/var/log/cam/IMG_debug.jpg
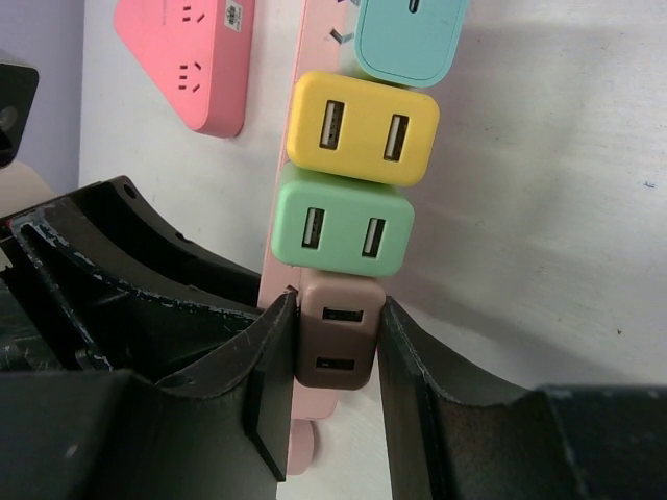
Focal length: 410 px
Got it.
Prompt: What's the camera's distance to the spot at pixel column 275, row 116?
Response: 25.4 cm

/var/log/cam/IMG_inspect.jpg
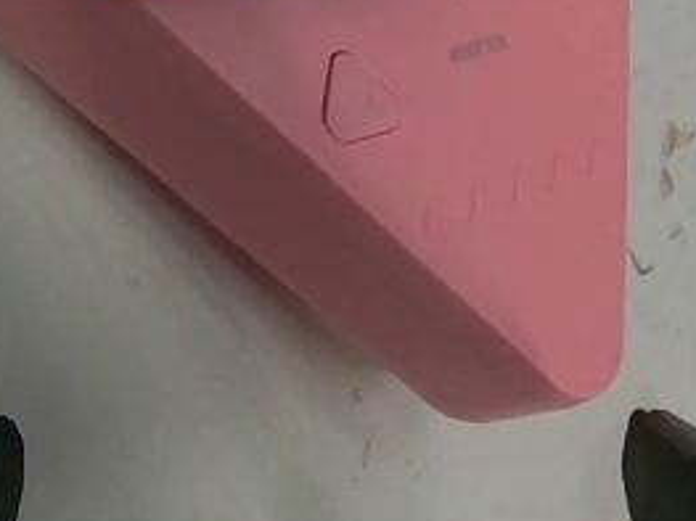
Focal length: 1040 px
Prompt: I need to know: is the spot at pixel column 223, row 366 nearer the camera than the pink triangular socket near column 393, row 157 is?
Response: nope

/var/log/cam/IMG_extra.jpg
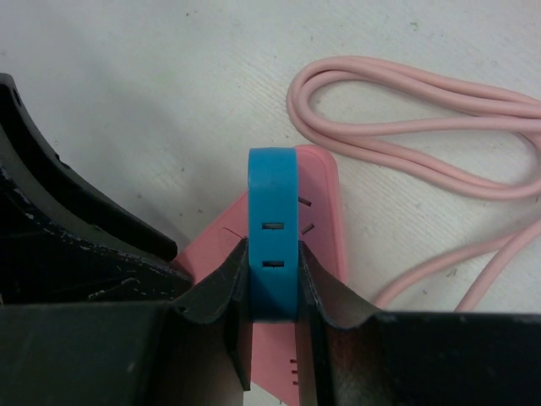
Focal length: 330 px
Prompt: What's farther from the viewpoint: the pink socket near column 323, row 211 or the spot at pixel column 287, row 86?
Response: the spot at pixel column 287, row 86

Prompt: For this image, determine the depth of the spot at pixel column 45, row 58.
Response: 26.5 cm

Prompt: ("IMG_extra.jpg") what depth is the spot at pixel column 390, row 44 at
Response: 21.3 cm

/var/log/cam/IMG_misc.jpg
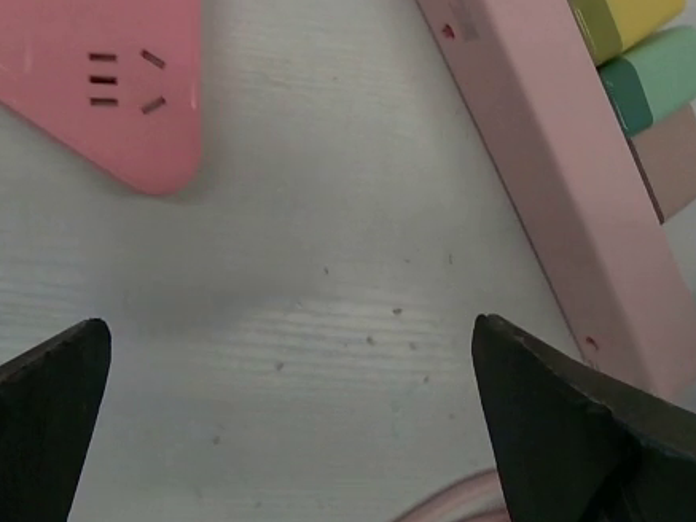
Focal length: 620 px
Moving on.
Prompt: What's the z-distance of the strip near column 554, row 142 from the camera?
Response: 20.3 cm

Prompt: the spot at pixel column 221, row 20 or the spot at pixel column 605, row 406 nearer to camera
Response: the spot at pixel column 605, row 406

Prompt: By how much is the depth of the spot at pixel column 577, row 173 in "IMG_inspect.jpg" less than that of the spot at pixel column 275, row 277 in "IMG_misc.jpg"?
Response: 4.6 cm

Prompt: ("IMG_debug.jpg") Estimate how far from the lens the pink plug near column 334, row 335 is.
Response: 12.9 cm

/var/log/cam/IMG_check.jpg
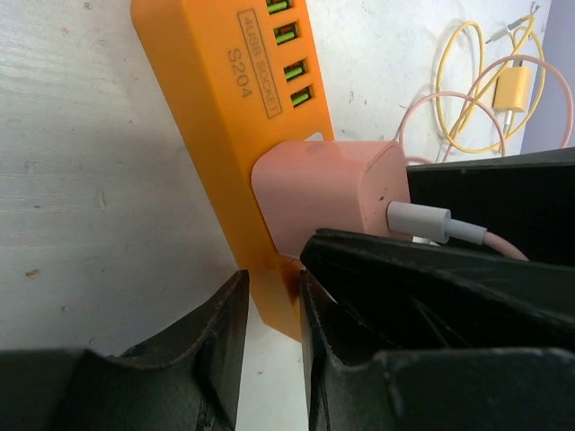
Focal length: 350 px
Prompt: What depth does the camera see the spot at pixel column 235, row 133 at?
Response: 11.2 cm

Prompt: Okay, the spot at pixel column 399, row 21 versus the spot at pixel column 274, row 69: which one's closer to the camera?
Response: the spot at pixel column 274, row 69

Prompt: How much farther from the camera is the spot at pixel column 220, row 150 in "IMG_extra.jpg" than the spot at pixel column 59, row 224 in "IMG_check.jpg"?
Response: 12.8 cm

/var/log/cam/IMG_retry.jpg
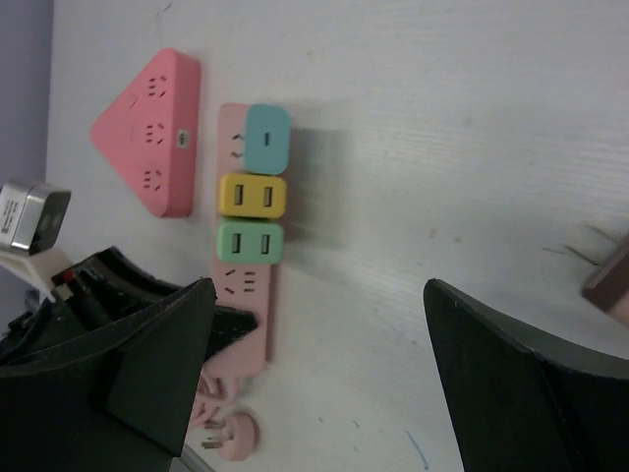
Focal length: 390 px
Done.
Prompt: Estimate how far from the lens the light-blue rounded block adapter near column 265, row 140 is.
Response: 23.8 cm

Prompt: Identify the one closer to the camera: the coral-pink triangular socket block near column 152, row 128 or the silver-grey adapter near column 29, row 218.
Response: the silver-grey adapter

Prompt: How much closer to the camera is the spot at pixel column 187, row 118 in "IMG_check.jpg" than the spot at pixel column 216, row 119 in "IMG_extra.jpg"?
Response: 11.5 cm

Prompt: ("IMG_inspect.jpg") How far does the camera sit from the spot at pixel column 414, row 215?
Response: 15.6 cm

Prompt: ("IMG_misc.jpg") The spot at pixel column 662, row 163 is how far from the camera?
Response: 23.3 cm

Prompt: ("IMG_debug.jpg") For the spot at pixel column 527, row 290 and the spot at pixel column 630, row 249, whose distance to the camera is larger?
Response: the spot at pixel column 527, row 290

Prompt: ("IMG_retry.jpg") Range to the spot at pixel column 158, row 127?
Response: 34.4 cm

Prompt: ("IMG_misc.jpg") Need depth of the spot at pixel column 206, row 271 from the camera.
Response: 22.3 cm

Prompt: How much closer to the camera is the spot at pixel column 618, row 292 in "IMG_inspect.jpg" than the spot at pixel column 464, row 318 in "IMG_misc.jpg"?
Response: 7.0 cm

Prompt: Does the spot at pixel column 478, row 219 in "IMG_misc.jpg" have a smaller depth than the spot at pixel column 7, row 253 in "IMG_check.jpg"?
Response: nope

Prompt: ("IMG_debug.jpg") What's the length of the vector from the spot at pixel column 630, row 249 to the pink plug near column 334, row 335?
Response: 10.0 cm

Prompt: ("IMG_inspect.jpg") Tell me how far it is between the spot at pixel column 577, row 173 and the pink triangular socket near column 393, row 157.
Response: 4.5 cm

